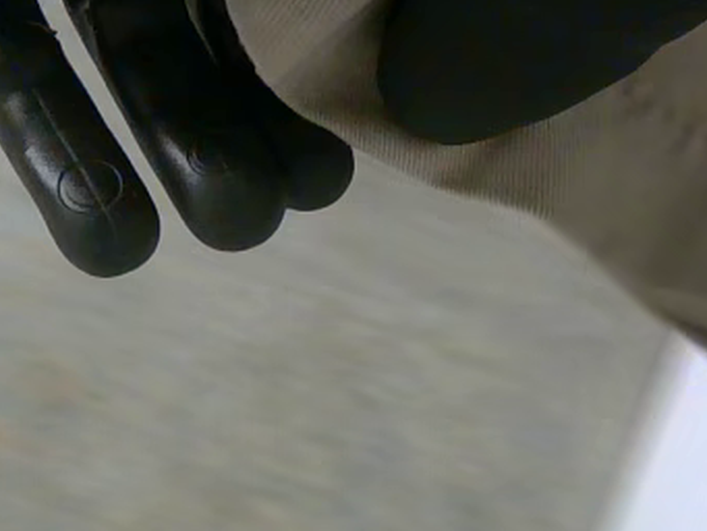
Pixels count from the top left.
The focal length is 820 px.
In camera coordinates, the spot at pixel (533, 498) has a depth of 589 mm.
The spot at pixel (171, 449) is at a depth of 576 mm.
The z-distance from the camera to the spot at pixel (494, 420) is 593 mm.
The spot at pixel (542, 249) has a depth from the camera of 607 mm.
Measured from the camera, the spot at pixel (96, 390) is 576 mm away.
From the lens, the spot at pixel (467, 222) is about 606 mm away.
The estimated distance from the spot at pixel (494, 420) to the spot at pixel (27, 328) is 343 mm.
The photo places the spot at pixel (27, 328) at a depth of 578 mm.
